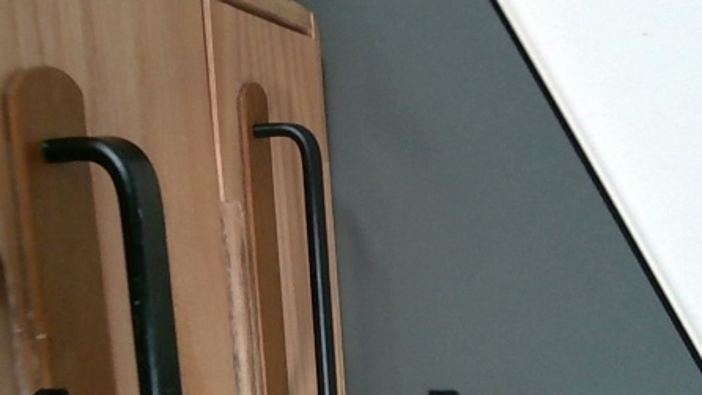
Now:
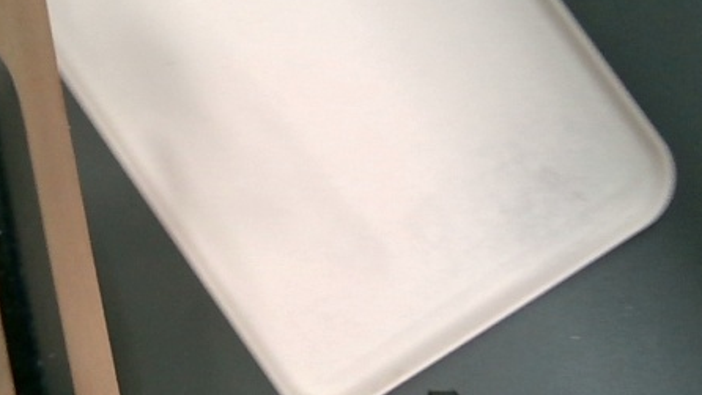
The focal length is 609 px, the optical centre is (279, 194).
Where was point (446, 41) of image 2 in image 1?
out of view
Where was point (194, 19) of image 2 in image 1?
out of view
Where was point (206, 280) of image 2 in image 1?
[652, 272]
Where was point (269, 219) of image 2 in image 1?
out of view
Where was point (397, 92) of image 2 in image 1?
out of view
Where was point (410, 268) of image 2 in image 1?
out of view
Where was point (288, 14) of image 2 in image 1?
out of view
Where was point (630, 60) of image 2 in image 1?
out of view
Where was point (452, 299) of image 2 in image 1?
out of view
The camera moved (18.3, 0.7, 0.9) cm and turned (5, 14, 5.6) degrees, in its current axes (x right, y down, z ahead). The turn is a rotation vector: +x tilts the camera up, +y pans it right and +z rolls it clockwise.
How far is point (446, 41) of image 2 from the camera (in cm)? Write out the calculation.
Match in image 1: out of view, so can't triangulate
Estimated depth ≈ 36.4 cm
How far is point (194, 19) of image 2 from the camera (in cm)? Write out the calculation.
Match in image 1: out of view, so can't triangulate
Estimated depth ≈ 38.3 cm
